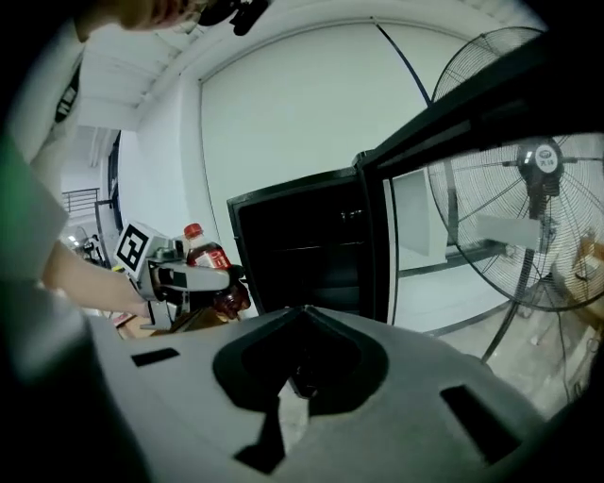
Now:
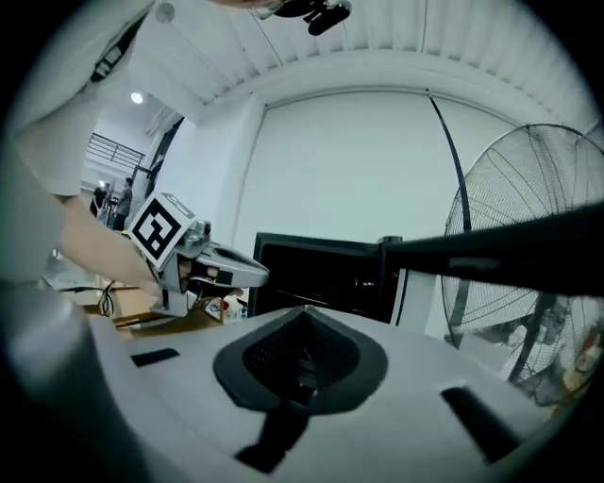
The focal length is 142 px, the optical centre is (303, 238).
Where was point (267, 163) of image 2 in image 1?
[220, 137]
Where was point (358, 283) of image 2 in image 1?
[345, 215]
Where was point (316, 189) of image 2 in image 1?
[278, 144]
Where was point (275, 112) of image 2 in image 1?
[211, 83]
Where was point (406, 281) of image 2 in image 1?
[393, 192]
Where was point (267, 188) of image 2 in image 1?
[228, 162]
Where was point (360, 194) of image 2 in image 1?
[325, 136]
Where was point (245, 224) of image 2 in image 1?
[220, 206]
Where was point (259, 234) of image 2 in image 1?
[229, 201]
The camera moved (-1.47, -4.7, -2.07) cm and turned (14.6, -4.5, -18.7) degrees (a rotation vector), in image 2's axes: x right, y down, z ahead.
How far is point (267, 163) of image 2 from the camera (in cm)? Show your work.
Match in image 1: (220, 137)
Lens distortion: too large to triangulate
Depth by eye: about 118.9 cm
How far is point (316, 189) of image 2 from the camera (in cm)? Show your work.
Match in image 1: (278, 144)
Lens distortion: too large to triangulate
Depth by eye: about 99.7 cm
